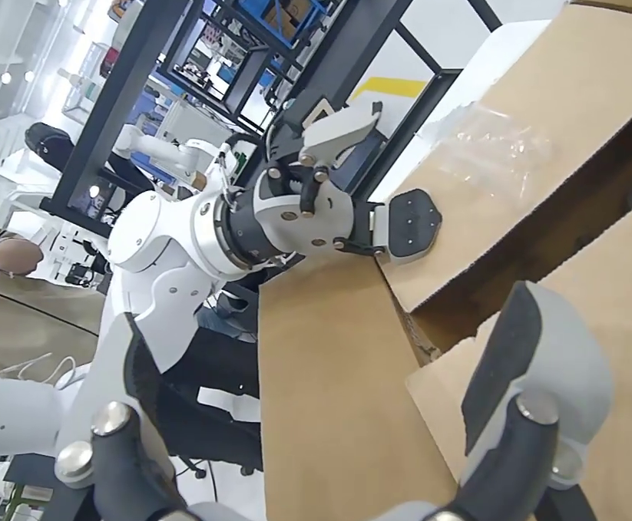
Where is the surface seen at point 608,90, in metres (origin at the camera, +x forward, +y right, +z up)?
(0.197, 0.169, 0.098)

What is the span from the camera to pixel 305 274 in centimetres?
33.9

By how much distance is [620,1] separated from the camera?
0.668ft

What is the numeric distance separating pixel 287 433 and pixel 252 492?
5.268 feet

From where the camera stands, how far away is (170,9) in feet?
2.137

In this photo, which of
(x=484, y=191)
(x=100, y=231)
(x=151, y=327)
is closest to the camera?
(x=484, y=191)

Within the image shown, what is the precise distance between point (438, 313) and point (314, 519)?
165mm

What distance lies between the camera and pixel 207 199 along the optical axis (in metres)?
0.307

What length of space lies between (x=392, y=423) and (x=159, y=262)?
23.7cm

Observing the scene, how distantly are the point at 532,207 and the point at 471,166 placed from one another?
6.5cm

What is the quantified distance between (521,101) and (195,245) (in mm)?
268

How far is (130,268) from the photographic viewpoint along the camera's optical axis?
0.327 m

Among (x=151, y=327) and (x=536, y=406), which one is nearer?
(x=536, y=406)

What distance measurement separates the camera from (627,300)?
148mm

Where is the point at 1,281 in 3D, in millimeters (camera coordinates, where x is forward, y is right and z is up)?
(776, -658, -46)

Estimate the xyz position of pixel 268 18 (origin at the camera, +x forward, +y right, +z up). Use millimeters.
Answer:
(2621, -343, 1715)

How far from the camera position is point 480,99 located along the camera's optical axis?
11.22 inches

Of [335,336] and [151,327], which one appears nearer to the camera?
[335,336]

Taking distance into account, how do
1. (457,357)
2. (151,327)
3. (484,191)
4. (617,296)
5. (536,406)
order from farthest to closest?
(151,327) > (484,191) > (457,357) > (617,296) > (536,406)

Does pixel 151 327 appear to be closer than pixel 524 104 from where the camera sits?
No

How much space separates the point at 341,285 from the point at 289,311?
5.2 cm

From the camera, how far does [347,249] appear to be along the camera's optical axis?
0.291 metres

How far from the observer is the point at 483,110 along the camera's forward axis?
10.79 inches
